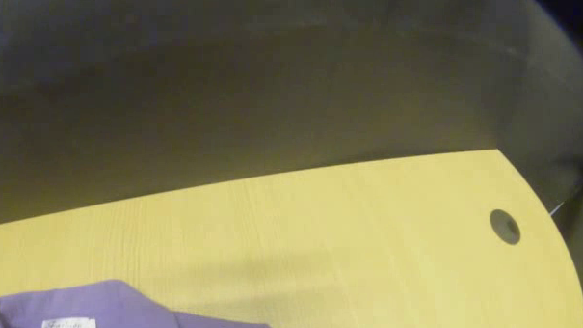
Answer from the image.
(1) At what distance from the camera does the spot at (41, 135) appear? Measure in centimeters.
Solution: 24.0
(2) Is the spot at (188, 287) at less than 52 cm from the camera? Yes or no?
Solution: Yes
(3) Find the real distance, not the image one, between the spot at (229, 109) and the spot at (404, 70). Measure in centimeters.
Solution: 20.1
